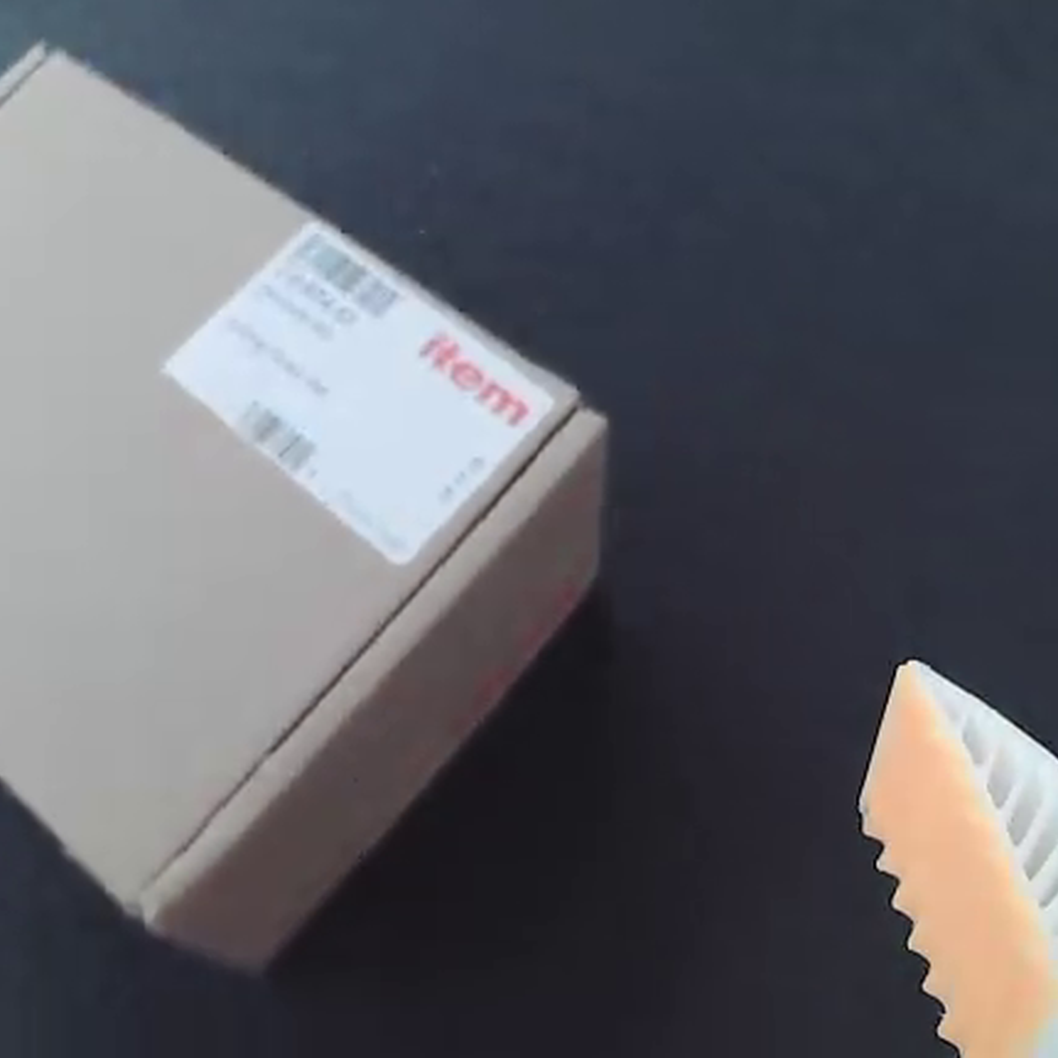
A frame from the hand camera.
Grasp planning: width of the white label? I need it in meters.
0.045 m
